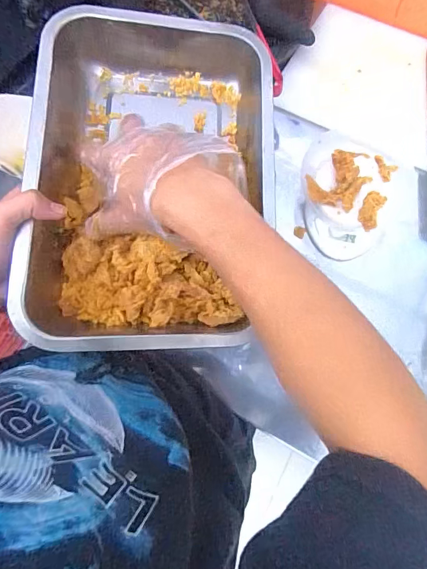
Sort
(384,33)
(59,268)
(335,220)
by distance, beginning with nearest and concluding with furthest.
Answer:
(59,268)
(335,220)
(384,33)

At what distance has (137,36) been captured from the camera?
0.40 metres

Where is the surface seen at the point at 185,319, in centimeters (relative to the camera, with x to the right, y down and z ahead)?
(-2.2, 2.8, 38.2)

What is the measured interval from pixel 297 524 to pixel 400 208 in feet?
1.46

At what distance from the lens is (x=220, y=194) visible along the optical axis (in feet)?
0.91

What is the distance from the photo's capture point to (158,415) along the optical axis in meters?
0.34

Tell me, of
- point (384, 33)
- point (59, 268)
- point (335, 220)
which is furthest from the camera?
point (384, 33)

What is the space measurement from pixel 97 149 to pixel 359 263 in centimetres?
37.1

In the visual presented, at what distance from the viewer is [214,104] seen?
41.3cm

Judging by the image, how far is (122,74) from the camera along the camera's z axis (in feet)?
1.33

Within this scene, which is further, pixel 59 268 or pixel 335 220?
pixel 335 220

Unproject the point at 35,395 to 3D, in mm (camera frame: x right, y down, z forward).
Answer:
(-110, 66, 284)

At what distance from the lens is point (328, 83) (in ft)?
1.85

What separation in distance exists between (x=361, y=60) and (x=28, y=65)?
1.853ft

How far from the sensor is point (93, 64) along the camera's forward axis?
1.295 ft

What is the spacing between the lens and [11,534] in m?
0.19

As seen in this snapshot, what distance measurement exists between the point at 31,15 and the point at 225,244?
63.0cm

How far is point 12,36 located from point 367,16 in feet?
2.02

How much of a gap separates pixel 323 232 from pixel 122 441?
36.4 centimetres

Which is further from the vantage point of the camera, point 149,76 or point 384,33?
point 384,33

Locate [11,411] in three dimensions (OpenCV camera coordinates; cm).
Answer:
(-11.2, 6.8, 25.7)

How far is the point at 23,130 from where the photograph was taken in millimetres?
563

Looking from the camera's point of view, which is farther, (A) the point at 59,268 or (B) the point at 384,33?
(B) the point at 384,33
